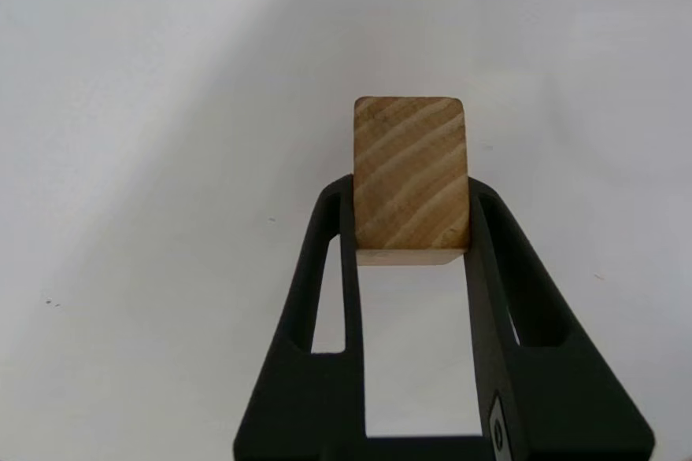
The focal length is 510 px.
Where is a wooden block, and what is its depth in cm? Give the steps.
Position in the image: (410, 160)
Edges: (353, 180), (467, 180)
Size in the image = 467 − 353 = 114 px
True size ≈ 2.5 cm
Depth = focal length × true size ÷ size in the image = 510 × 2.5 ÷ 114 = 11.2 cm
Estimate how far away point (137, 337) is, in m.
0.252
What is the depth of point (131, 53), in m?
0.182
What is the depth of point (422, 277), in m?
0.234
